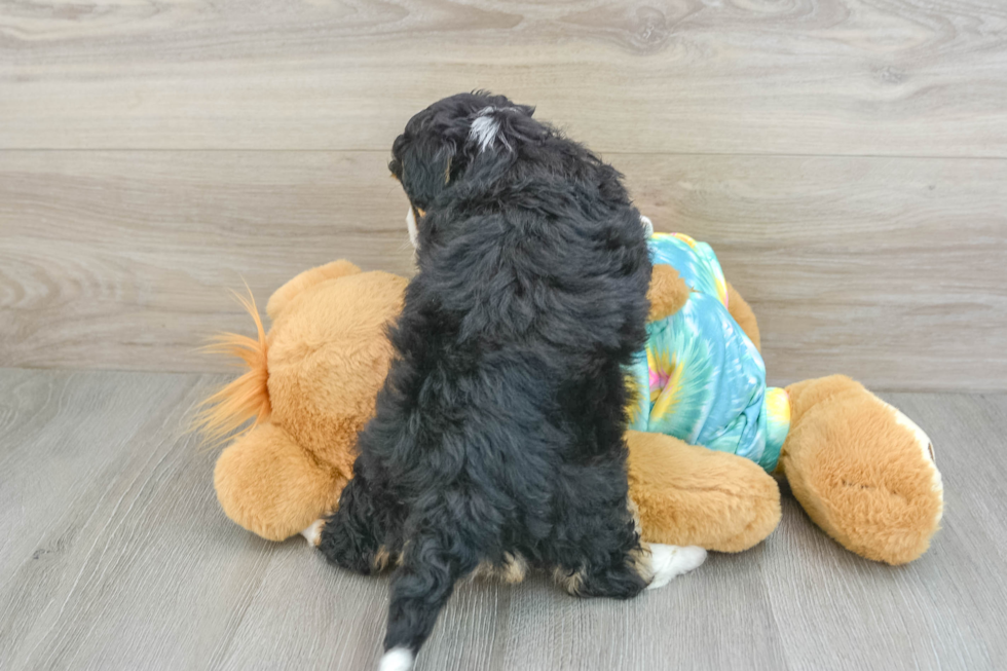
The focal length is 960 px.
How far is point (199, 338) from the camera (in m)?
0.855
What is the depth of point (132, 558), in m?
0.646
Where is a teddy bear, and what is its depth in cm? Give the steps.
Location: (670, 418)
Endpoints: (223, 387), (932, 454)
Apparent span = √((932 − 223)² + (454 − 387)²) = 712 px
True span ≈ 46.5 cm
Distance from the camera = focal length × true span / apparent span = 960 × 46.5 / 712 = 62.7 cm
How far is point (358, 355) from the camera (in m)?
0.626
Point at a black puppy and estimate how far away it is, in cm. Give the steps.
Location: (505, 372)
Endpoints: (406, 668), (525, 109)
Apparent span = √((525 − 406)² + (668 − 109)²) = 572 px
True span ≈ 32.2 cm
Distance from the camera = focal length × true span / apparent span = 960 × 32.2 / 572 = 54.0 cm
